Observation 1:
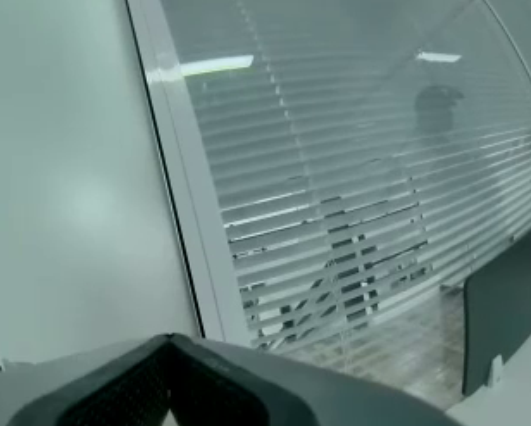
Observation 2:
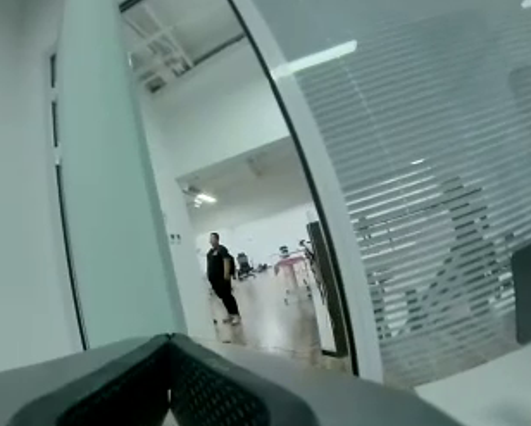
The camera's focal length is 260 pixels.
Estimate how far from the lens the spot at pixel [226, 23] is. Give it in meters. The distance between the lens and the spot at pixel [226, 23] is 2.385 m.
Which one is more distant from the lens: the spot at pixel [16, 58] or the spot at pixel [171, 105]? Of the spot at pixel [16, 58] and the spot at pixel [171, 105], the more distant from the viewpoint is the spot at pixel [171, 105].
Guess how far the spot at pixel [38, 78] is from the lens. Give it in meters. The depth at the spot at pixel [38, 78] is 0.849 m.
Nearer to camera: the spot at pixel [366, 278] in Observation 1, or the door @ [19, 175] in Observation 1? Checking the spot at pixel [366, 278] in Observation 1 against the door @ [19, 175] in Observation 1, the one with less depth is the door @ [19, 175] in Observation 1.
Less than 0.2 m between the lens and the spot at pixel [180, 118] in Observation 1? No.
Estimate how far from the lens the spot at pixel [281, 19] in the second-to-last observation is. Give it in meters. By my estimate, the spot at pixel [281, 19] in the second-to-last observation is 0.436 m from the camera.
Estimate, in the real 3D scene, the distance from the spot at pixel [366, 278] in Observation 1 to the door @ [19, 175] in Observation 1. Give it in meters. The segment joining the spot at pixel [366, 278] in Observation 1 and the door @ [19, 175] in Observation 1 has a length of 0.572 m.
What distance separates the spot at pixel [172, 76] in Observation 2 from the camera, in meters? The estimated depth of the spot at pixel [172, 76] in Observation 2 from the camera is 2.690 m.
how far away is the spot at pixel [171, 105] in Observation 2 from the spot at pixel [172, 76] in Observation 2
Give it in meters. Taking depth into account, the spot at pixel [172, 76] in Observation 2 and the spot at pixel [171, 105] in Observation 2 are 0.370 m apart.
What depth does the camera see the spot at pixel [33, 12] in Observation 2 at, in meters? The distance from the camera to the spot at pixel [33, 12] in Observation 2 comes out to 0.908 m.
